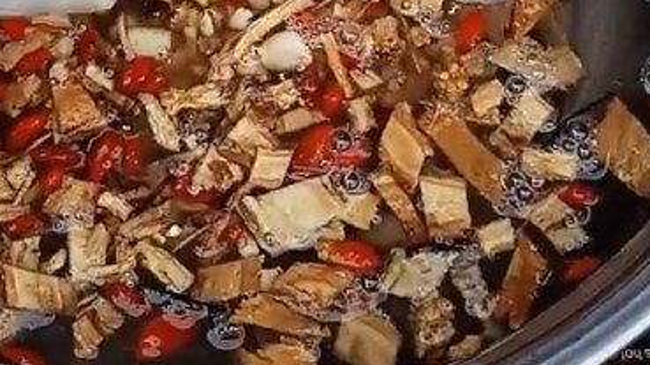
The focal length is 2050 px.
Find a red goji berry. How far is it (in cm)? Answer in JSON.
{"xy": [326, 150], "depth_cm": 54.2}
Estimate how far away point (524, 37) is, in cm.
56.4
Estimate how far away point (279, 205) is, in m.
0.527
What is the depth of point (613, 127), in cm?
54.9
